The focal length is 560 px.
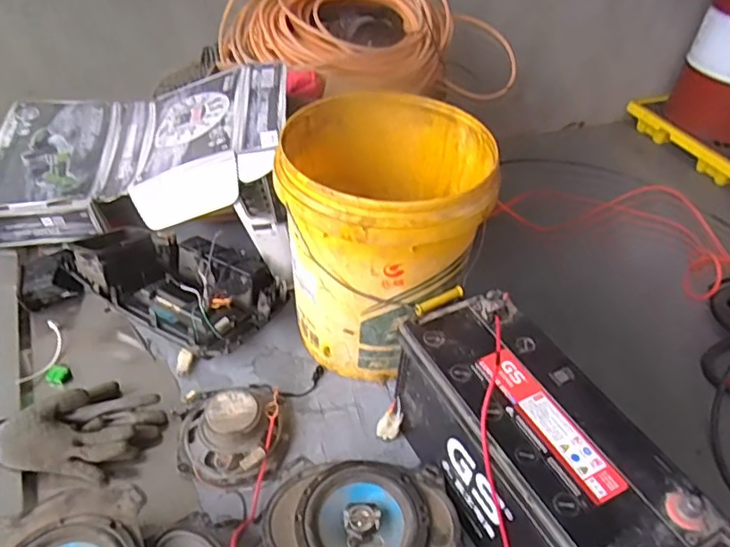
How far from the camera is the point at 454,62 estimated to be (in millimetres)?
1502

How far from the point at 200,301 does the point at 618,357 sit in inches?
58.45

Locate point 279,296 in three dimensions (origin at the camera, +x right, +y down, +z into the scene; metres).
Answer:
(-0.147, 0.039, 0.958)

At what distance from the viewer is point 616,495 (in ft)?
1.823

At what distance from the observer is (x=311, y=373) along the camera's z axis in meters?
0.899

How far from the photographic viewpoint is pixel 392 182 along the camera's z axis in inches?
35.81

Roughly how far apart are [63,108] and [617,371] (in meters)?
1.746

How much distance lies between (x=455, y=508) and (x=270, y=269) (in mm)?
508

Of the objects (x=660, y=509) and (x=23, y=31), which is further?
(x=23, y=31)

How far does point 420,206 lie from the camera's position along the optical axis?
64.0 centimetres

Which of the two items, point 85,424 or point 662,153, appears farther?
point 662,153

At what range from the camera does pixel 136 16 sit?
1624 mm

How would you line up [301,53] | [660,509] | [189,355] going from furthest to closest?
1. [301,53]
2. [189,355]
3. [660,509]

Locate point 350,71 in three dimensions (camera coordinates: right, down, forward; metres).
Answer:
(-0.036, -0.495, 1.360)

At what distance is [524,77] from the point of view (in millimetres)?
2044

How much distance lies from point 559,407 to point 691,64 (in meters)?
1.580

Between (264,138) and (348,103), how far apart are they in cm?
18.4

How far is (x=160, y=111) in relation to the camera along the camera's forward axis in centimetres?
106.9

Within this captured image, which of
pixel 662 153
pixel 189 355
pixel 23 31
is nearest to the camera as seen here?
pixel 189 355

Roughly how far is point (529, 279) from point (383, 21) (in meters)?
1.035

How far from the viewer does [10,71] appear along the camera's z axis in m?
1.673

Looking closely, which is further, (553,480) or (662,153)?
(662,153)

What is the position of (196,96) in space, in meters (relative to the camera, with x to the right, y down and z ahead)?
(-0.316, -0.333, 1.043)
